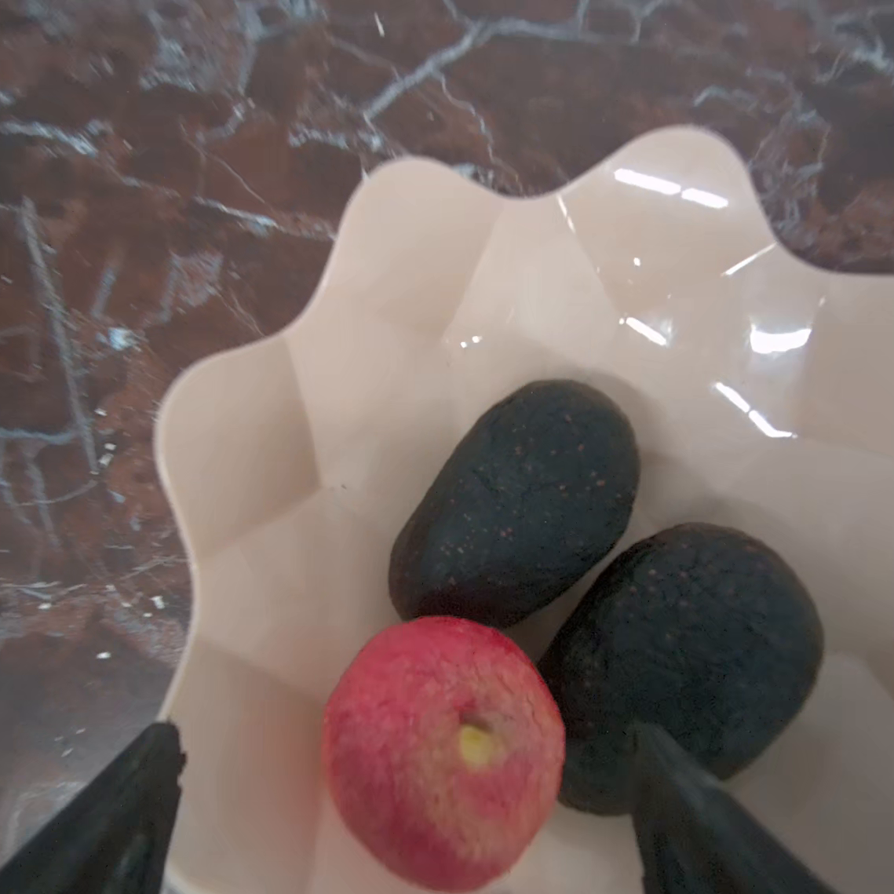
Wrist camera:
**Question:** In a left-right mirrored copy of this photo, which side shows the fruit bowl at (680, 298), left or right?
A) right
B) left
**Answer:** B)

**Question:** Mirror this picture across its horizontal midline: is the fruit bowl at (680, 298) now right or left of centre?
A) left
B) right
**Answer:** B)

